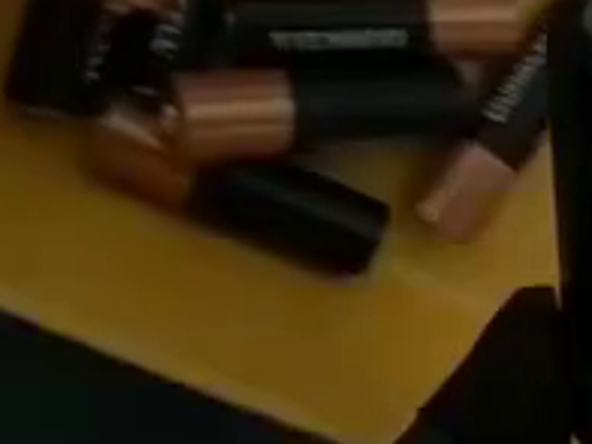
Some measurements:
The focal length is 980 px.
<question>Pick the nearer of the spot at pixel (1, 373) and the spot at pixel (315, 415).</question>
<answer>The spot at pixel (315, 415).</answer>
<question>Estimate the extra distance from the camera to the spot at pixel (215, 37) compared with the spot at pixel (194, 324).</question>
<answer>2.7 cm.</answer>
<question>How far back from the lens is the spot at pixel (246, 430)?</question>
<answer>19.6 cm.</answer>
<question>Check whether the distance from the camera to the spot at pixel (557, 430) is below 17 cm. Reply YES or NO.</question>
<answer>YES.</answer>
